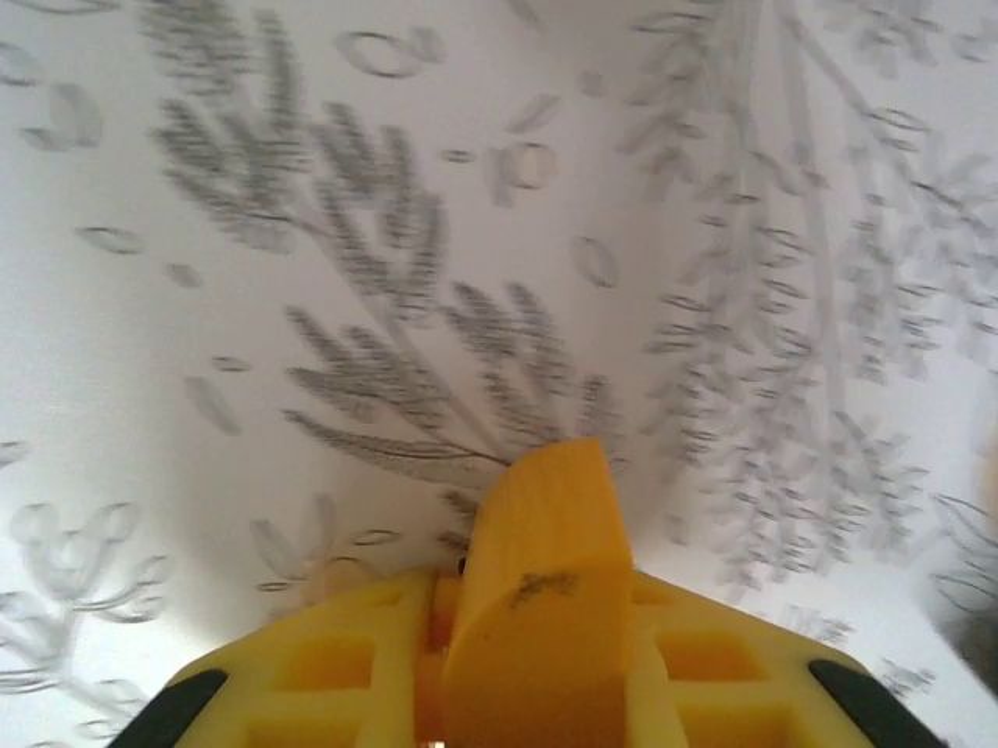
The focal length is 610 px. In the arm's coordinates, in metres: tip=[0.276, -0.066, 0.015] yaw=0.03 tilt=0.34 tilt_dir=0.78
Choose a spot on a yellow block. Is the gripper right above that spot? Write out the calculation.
Yellow block: at (535, 669)
Going straight down, the gripper lands at: (515, 597)
Error right in the image ≈ -0.006 m (as if seen from straight overhead; perspective puts the point's pixel right of the landing spot)
Error up in the image ≈ 0.011 m (as if seen from straight overhead; perspective puts the point's pixel below the landing spot)
Image right, in the arm's axes = (cos(yaw), sin(yaw)) = (cos(0.03), sin(0.03)) = (1.000, 0.030)
Image up, in the arm's axes = (-sin(yaw), cos(yaw)) = (-0.030, 1.000)
Move = error right · image right + error up · image up = -0.006 · (1.000, 0.030) + 0.011 · (-0.030, 1.000) = (-0.006, 0.011) m
New position = tip + move = (0.276, -0.066) + (-0.006, 0.011) = (0.270, -0.055) m
Distance to move = √((-0.006)² + 0.011²) = 0.013 m
Lined up (within 0.02 m)? 0.013 < 0.02, so yes
